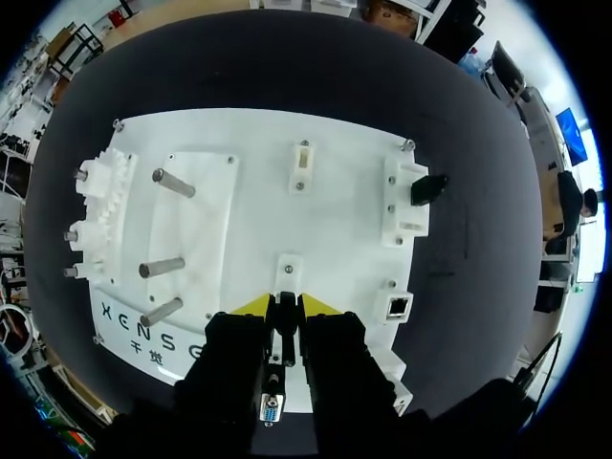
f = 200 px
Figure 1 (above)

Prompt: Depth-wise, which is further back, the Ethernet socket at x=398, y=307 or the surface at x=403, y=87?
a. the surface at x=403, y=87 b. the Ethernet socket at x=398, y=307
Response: a. the surface at x=403, y=87

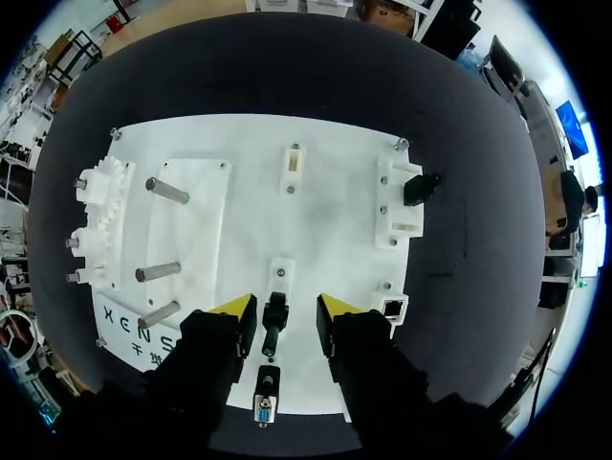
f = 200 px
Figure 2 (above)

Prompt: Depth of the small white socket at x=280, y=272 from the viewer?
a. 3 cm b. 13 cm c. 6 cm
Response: b. 13 cm

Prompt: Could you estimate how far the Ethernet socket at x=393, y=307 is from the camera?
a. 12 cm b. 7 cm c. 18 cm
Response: a. 12 cm

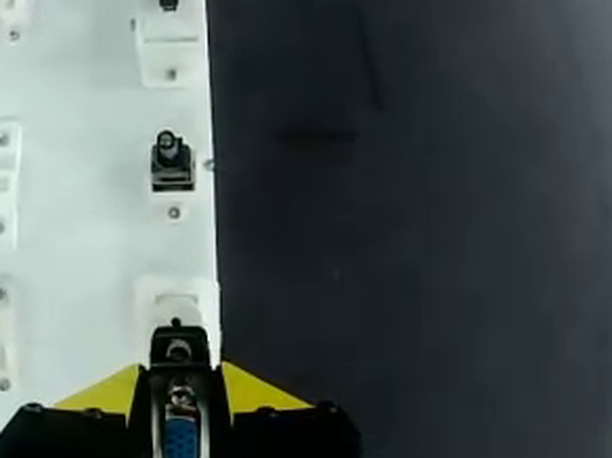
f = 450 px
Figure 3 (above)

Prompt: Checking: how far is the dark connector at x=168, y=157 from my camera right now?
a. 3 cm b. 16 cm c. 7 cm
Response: b. 16 cm

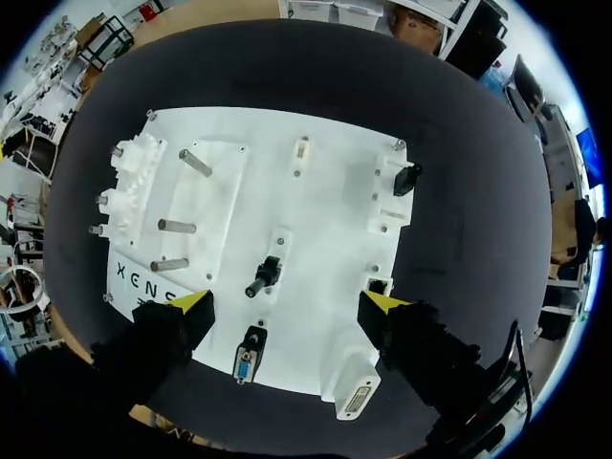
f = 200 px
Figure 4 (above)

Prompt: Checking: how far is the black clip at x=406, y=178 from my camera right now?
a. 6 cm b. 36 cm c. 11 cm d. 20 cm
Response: c. 11 cm

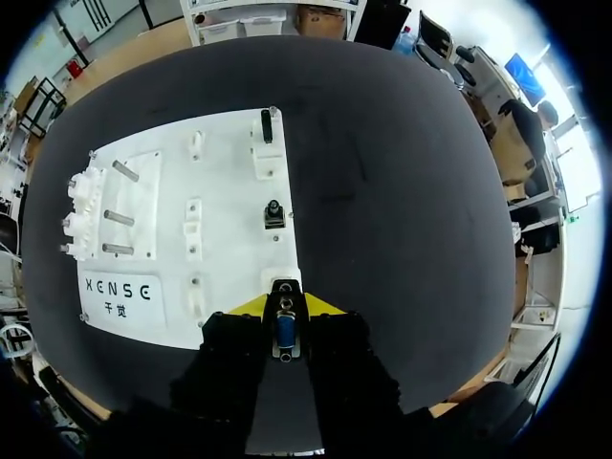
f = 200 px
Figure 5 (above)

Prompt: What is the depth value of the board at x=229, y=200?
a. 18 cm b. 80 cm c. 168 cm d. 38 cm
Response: a. 18 cm

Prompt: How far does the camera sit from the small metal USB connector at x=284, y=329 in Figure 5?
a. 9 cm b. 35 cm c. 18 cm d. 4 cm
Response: a. 9 cm

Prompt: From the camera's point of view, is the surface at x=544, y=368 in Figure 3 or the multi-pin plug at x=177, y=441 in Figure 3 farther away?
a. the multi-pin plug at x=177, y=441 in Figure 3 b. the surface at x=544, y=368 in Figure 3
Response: b. the surface at x=544, y=368 in Figure 3

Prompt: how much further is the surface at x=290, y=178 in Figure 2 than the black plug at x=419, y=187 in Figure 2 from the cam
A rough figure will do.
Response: 3 cm

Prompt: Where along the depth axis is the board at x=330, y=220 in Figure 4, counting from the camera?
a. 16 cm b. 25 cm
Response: a. 16 cm

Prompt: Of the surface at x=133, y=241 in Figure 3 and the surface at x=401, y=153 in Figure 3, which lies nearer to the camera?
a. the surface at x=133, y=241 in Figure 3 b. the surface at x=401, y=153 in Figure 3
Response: a. the surface at x=133, y=241 in Figure 3

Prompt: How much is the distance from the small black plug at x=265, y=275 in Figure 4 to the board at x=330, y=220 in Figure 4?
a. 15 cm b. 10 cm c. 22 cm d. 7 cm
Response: d. 7 cm

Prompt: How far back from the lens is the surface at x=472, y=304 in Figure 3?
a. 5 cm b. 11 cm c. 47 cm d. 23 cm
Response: d. 23 cm

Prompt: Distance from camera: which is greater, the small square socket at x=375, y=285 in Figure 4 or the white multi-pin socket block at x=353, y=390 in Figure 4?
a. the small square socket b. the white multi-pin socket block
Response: a. the small square socket

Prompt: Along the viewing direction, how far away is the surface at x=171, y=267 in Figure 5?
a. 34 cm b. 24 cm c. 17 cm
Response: c. 17 cm

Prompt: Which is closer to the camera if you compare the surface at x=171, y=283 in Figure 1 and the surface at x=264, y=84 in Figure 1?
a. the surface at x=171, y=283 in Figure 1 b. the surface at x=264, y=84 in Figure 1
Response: a. the surface at x=171, y=283 in Figure 1

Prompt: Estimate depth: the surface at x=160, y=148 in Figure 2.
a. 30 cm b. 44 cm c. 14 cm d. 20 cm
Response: c. 14 cm

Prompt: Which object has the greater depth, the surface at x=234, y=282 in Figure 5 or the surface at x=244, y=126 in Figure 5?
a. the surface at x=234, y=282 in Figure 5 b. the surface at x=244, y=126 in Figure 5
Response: b. the surface at x=244, y=126 in Figure 5

